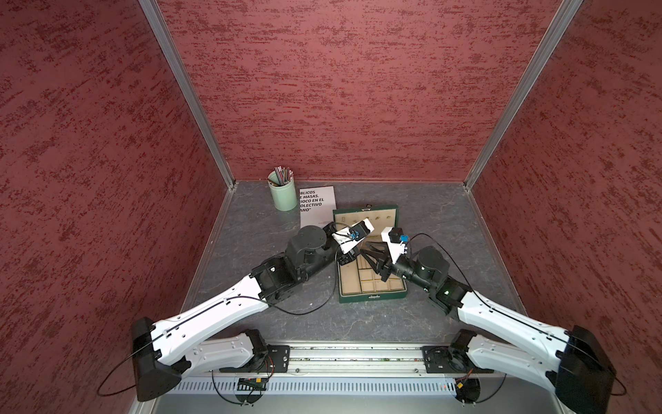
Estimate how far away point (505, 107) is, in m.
0.959
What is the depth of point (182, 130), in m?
0.896
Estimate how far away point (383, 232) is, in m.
0.635
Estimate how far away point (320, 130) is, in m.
1.041
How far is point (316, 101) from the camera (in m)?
0.943
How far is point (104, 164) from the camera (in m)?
0.598
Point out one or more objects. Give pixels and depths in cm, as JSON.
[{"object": "mint green pencil cup", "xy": [284, 197], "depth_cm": 108.7}, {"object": "coloured pencils bunch", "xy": [283, 175], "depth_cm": 106.3}]
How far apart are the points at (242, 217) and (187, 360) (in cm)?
68.3
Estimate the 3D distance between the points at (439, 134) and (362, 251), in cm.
66.8
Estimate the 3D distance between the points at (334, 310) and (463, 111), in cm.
89.6
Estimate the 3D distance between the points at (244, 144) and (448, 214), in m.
0.955
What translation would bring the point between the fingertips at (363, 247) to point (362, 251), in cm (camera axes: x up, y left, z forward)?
-0.6, 0.5, -2.1
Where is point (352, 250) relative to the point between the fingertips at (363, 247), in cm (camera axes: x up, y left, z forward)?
1.9, 4.0, -15.5
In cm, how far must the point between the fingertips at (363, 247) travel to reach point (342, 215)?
19.0
